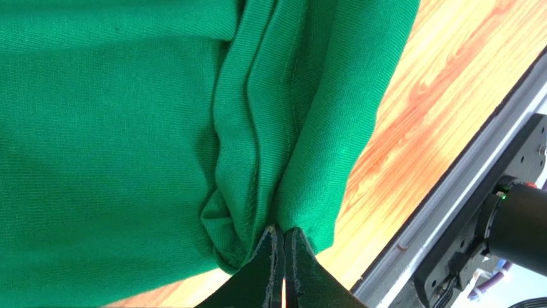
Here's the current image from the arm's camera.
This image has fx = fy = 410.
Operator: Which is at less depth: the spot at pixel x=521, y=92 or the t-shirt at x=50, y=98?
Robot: t-shirt at x=50, y=98
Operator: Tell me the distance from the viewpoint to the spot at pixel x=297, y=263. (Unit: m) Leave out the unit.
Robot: 0.103
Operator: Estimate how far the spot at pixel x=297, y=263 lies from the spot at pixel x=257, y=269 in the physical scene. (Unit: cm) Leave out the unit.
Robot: 1.1
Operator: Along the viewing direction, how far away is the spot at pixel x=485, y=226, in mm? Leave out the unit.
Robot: 308
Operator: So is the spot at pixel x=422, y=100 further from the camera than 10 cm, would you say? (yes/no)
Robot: yes
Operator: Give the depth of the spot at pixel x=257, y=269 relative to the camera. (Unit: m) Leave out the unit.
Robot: 0.099
